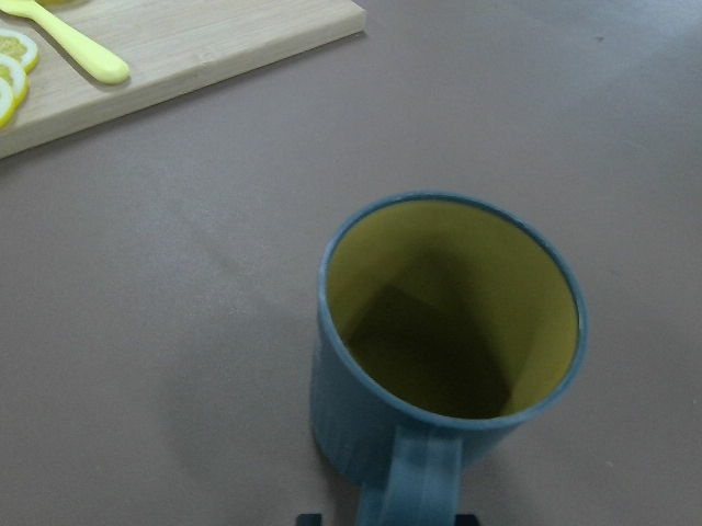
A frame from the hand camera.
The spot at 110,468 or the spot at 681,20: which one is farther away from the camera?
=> spot at 681,20
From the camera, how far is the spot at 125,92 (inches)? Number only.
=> 12.3
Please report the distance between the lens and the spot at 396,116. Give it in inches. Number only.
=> 14.0
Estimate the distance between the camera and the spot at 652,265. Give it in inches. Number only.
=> 11.9
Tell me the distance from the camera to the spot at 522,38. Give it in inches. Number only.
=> 17.4
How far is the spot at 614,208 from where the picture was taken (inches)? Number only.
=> 12.9
